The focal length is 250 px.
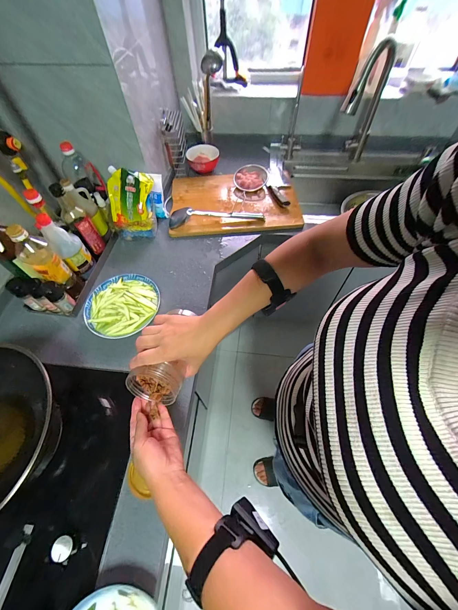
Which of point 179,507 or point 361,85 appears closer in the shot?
point 179,507

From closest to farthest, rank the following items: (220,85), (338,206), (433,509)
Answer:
(433,509) < (220,85) < (338,206)

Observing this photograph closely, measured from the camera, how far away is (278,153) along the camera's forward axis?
1186mm

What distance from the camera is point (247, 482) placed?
1138mm

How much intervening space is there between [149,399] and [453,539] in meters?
0.421

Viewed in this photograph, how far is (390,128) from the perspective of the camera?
1.102m

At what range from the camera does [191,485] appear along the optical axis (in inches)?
13.99

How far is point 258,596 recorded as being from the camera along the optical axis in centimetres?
24.1

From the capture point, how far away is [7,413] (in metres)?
0.519

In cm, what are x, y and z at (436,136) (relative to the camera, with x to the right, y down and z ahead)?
(90.5, -73.4, 110.0)

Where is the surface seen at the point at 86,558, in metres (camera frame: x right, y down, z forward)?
(-0.262, 0.466, 0.463)

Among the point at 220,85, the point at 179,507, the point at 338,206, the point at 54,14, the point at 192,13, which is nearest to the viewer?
the point at 179,507

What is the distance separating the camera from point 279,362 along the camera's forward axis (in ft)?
4.689

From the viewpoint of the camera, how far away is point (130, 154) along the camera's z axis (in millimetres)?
829

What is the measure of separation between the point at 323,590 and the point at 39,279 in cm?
136.8

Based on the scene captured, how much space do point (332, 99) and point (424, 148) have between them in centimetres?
45.3

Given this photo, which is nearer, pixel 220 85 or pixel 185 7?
pixel 185 7

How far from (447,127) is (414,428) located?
1.478 m

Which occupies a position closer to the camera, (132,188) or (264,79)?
(132,188)

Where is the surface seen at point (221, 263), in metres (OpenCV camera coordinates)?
(-0.024, -0.135, 0.829)

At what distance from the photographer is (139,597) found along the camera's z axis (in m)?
0.409

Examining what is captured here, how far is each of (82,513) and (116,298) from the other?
468 mm

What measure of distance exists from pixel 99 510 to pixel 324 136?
58.66 inches
